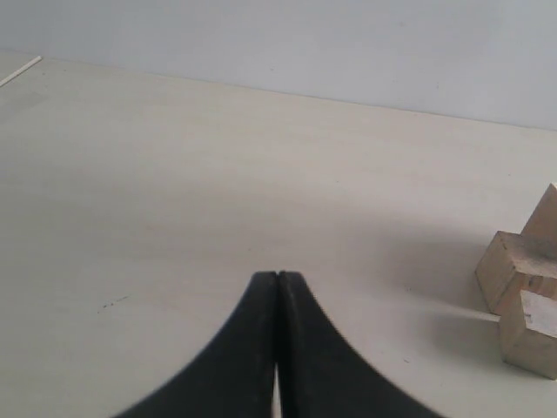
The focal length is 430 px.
To get my fingers lined up with the small cube near (528, 322), which way and how far do I move sideways? (in cm)

right: 17.2 cm

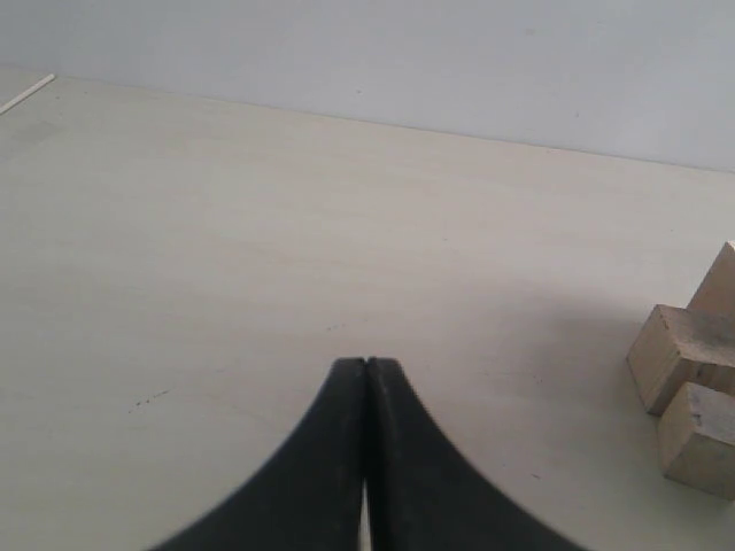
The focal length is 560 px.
To get my fingers lined up with the small cube near (697, 424), which way and how far do I move sideways? (in cm)

right: 17.2 cm

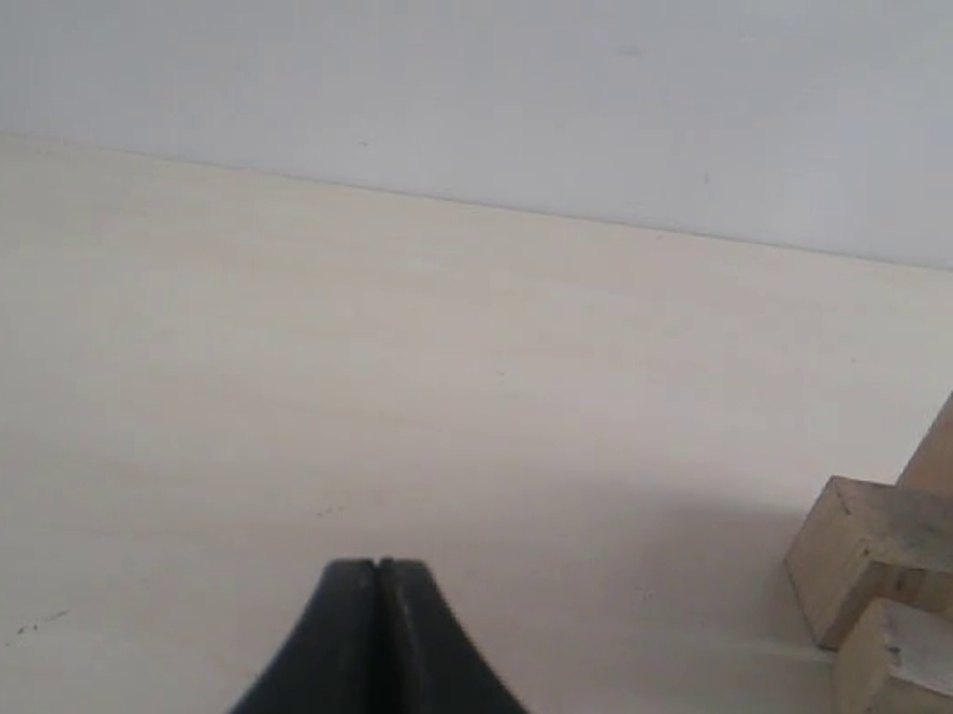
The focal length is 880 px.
To get my fingers lined up with the small cube near (894, 662), which way and how far do I move sideways? (in cm)

right: 17.2 cm

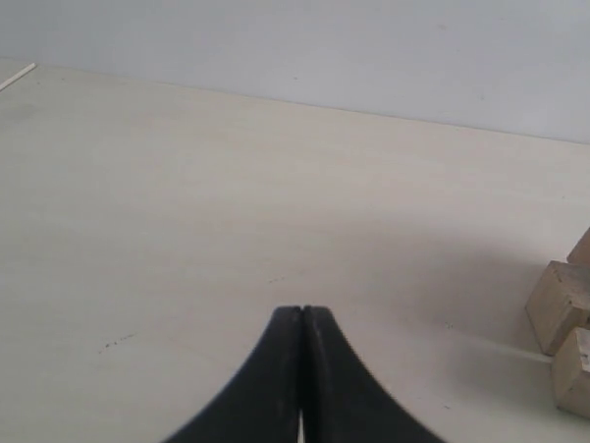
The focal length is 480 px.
To get my fingers lined up with the small cube near (585, 360), which way and how far do I move sideways? (in cm)

right: 17.3 cm

